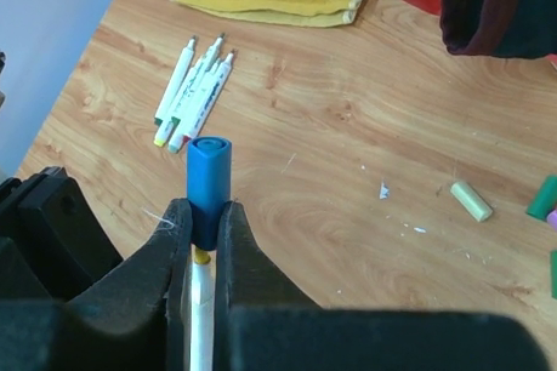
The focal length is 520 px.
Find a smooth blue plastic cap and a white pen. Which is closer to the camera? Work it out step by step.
Smooth blue plastic cap: pixel (209, 150), depth ≈ 13.7 cm
White pen: pixel (181, 68), depth ≈ 58.7 cm
Depths: 13.7 < 58.7
Closer: smooth blue plastic cap
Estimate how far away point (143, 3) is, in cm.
67.9
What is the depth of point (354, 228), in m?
0.420
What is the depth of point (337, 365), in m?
0.031
